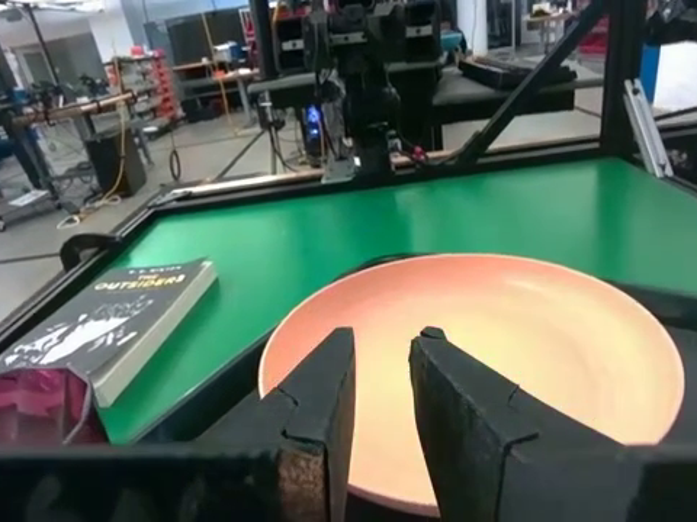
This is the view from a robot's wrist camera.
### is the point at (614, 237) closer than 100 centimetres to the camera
Yes

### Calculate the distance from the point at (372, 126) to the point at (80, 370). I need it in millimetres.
504 millimetres

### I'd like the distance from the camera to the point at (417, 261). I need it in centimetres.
43.1 centimetres

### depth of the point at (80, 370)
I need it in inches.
14.9 inches

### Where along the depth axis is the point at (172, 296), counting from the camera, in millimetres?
471 millimetres

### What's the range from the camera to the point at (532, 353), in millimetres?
340 millimetres

